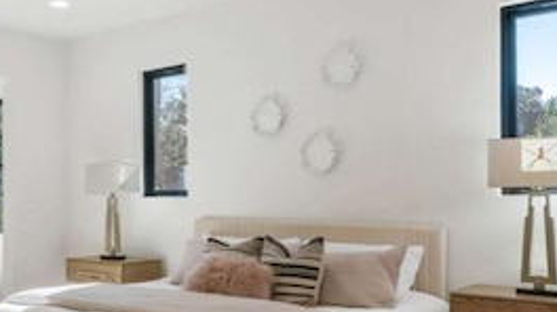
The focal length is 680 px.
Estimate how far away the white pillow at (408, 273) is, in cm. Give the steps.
Edges: (417, 245), (398, 302)
True size ≈ 35.3 cm
Size in the image = √((417 − 398)² + (302 − 245)²) = 60 px
Distance from the camera = focal length × true size / size in the image = 680 × 35.3 / 60 = 400.1 cm
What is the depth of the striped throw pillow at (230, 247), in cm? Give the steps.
Edges: (205, 242), (262, 248)
True size ≈ 35.0 cm
Size in the image = √((262 − 205)² + (248 − 242)²) = 57 px
Distance from the camera = focal length × true size / size in the image = 680 × 35.0 / 57 = 417.5 cm
